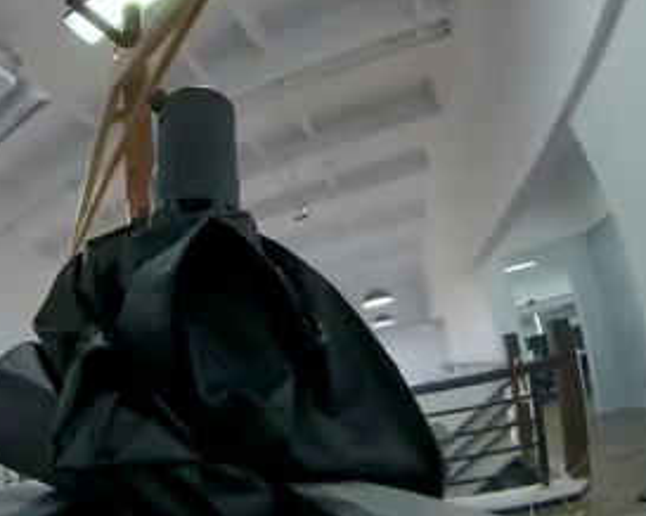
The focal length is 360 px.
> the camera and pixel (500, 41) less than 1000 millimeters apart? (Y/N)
N
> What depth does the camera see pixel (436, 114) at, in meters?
3.555 meters
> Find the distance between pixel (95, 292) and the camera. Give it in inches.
3.4 inches
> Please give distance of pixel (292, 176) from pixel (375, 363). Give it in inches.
155.1 inches
